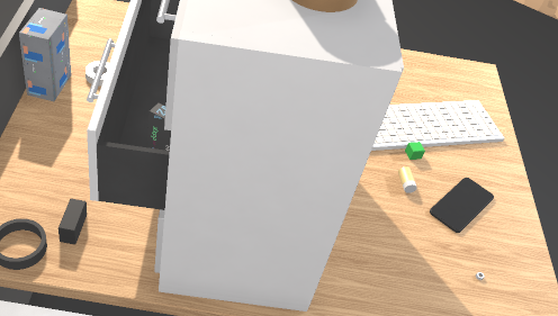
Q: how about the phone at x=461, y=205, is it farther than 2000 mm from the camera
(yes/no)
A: No.
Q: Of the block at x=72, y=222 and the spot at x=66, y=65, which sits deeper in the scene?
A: The spot at x=66, y=65.
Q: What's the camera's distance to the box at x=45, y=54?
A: Approx. 1279 mm.
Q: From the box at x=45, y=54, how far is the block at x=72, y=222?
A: Approx. 375 mm.
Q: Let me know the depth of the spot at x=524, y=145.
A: Approx. 2514 mm.
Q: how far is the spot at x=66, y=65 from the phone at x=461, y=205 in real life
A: Approx. 882 mm.
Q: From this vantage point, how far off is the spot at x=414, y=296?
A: Approx. 1191 mm.
